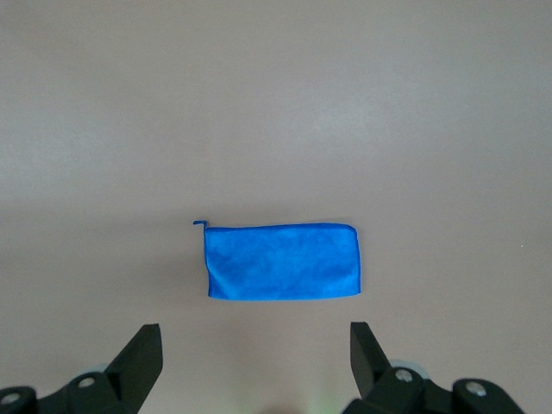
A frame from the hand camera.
> What's your best estimate of how long the blue cloth is? Report lengths in mm.
297mm
> Before the grasp: does the blue cloth fit within a 300mm grip aperture? (yes/no)
yes
> What's the camera's distance to the blue cloth? Report lengths in mm.
647mm
